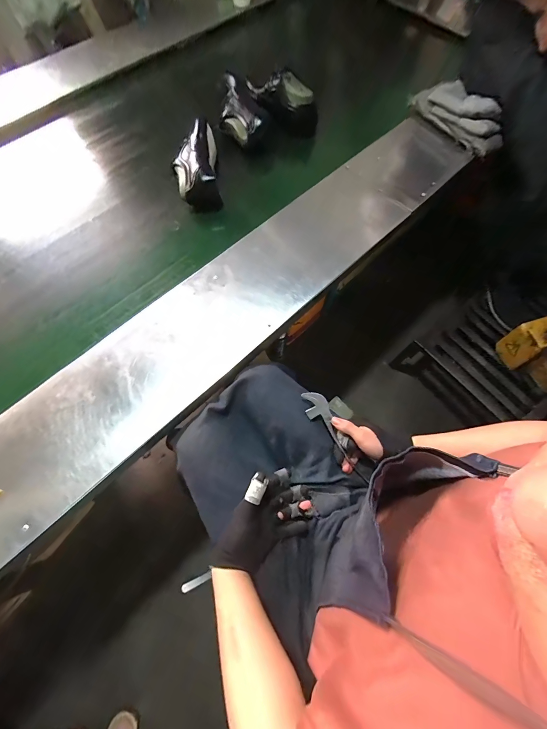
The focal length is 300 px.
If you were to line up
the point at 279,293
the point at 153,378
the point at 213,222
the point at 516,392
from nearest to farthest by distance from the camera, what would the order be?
the point at 153,378 → the point at 279,293 → the point at 213,222 → the point at 516,392

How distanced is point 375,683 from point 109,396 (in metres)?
0.530

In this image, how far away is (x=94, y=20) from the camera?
1.178 metres

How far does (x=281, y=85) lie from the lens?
2.697ft

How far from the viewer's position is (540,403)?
1041mm

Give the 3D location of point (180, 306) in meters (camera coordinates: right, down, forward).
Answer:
(-0.191, -0.120, 0.620)

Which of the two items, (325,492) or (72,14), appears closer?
(325,492)

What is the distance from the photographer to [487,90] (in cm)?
77.7

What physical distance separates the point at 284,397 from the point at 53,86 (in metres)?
1.291

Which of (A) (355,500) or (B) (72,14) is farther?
(B) (72,14)

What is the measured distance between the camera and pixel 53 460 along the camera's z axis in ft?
1.719

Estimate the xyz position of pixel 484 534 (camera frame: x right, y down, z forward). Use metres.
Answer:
(0.161, 0.130, 0.231)

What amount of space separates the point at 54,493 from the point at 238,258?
21.87 inches

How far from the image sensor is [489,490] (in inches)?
10.24

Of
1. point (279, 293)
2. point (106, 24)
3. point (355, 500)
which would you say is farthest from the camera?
point (106, 24)

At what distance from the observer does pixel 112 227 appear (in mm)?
751

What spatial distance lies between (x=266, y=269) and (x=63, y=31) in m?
1.335

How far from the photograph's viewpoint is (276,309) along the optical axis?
62.6 centimetres

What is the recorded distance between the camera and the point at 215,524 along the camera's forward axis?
48.7 centimetres

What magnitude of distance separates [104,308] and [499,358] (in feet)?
4.083

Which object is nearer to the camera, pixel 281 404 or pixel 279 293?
pixel 281 404

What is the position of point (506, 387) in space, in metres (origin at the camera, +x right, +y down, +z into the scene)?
(0.827, 0.083, 1.074)

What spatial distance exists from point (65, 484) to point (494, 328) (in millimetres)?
1434
